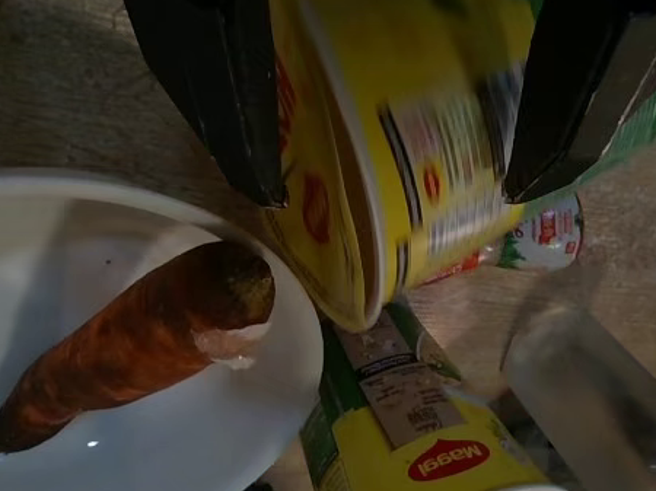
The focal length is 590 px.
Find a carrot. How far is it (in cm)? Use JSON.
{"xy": [180, 319], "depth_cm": 13.8}
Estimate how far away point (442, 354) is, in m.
0.239
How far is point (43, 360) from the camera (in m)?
0.179
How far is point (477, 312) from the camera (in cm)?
28.9
